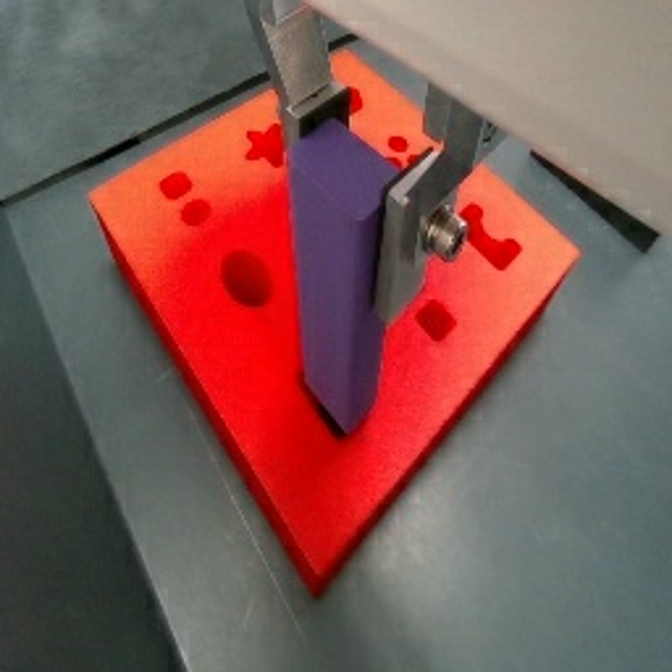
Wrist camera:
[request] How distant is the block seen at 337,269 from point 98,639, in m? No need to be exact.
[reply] 0.14 m.
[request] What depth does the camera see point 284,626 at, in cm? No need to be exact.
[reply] 21 cm.
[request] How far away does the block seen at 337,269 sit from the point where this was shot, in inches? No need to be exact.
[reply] 5 in.
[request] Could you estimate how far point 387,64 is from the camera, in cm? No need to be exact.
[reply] 44 cm.
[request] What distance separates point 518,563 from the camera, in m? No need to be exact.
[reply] 0.23 m.
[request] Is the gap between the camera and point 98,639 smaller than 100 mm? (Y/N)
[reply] N.
